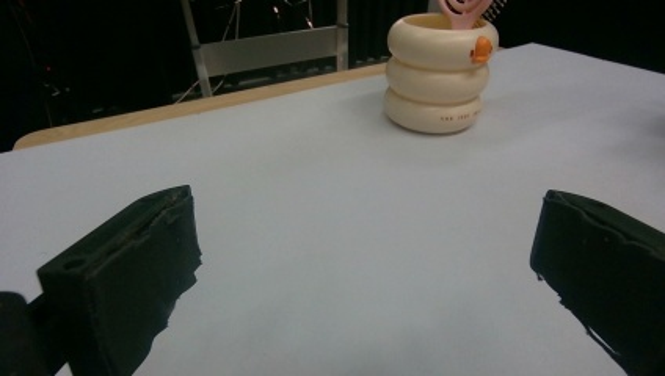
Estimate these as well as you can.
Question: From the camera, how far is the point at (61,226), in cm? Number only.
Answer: 24.7

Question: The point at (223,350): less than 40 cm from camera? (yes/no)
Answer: Yes

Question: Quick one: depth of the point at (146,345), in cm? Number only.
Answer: 6.5

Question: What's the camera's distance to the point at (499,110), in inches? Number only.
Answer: 15.5

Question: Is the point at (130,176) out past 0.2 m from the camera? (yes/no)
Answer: Yes

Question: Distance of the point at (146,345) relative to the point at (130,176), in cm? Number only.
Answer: 27.7

